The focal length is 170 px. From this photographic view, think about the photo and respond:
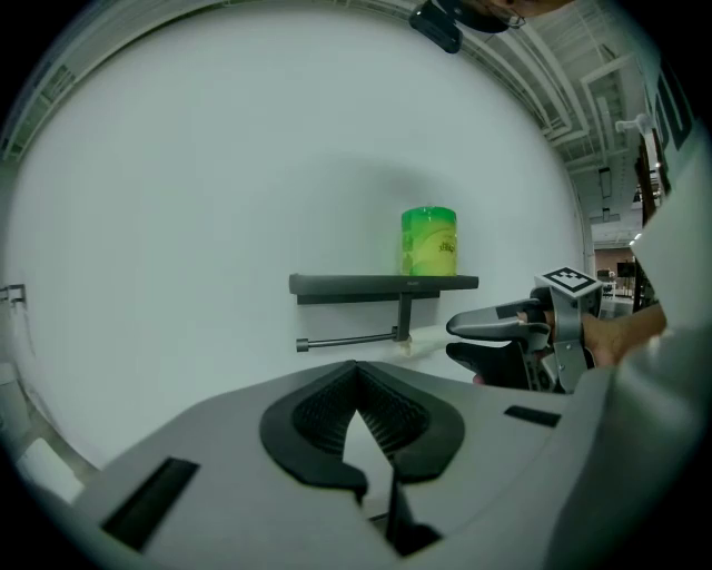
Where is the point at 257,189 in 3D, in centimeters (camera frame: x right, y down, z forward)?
(-15.5, -14.8, 22.3)

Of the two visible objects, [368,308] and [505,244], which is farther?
[505,244]

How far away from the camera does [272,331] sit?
244mm

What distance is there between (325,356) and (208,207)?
0.312m

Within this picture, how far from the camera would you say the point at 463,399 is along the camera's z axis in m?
0.053

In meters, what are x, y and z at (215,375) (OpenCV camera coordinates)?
(-0.242, 0.160, 0.217)

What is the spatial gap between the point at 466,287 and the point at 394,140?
1.046ft

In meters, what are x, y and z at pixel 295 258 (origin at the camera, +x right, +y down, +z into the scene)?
(-0.093, -0.037, 0.248)

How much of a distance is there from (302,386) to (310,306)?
195mm

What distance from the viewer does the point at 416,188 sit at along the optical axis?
11.81 inches

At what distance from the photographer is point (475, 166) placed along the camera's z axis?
1.138 ft

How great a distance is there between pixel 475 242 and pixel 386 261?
25.2 centimetres

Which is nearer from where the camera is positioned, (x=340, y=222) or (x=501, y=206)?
(x=340, y=222)

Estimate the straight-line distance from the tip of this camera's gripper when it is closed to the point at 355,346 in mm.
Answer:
183

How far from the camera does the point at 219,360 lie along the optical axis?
22.0 cm

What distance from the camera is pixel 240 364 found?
231mm

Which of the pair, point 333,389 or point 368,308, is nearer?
point 333,389

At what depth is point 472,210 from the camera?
345 millimetres

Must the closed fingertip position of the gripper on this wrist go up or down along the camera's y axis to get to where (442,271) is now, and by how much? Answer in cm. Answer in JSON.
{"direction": "up", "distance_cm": 7.1}

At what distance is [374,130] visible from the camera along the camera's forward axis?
0.269 m

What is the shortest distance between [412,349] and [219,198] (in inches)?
14.60

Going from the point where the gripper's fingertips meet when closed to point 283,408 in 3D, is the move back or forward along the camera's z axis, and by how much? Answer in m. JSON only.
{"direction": "back", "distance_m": 0.057}

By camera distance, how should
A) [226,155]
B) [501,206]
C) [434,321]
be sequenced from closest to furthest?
[226,155], [434,321], [501,206]

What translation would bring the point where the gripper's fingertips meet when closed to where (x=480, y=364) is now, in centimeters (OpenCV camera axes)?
(15.1, 5.1, 6.4)

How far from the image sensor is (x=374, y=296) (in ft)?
0.935

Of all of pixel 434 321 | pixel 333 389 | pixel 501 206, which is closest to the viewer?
pixel 333 389

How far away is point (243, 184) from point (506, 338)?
0.416 metres
